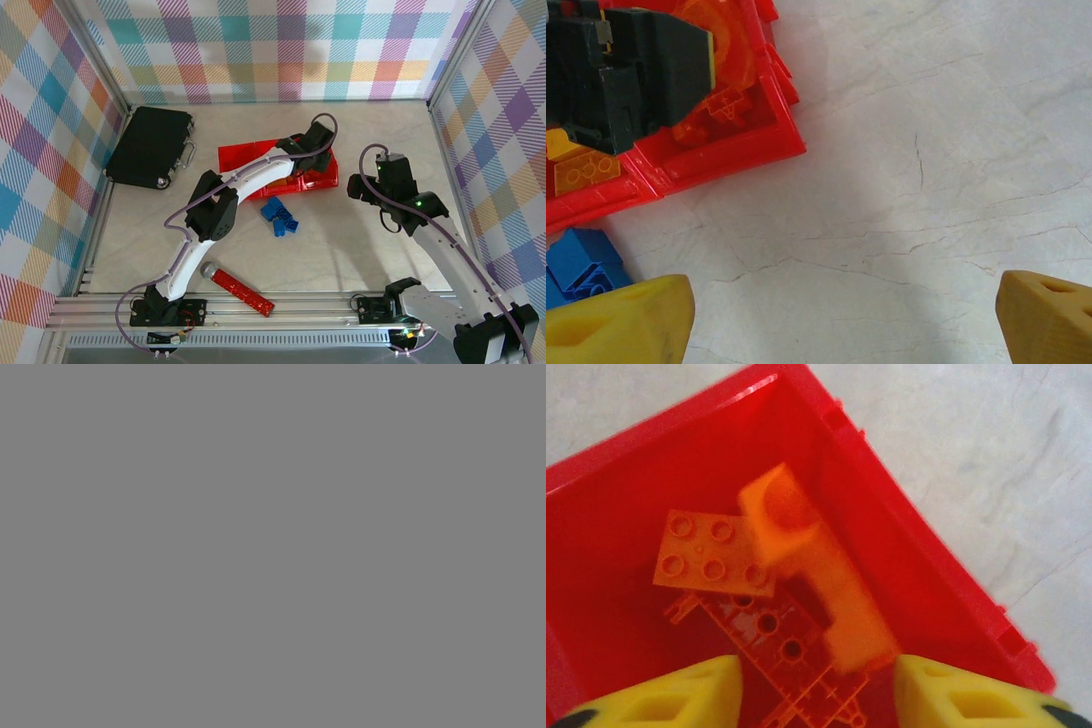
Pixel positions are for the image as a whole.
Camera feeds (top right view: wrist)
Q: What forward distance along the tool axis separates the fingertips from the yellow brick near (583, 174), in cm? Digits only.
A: 20.1
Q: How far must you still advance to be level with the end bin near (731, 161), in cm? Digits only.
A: 17.1
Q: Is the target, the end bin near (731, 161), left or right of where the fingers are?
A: left
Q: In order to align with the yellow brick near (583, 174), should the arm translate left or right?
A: left
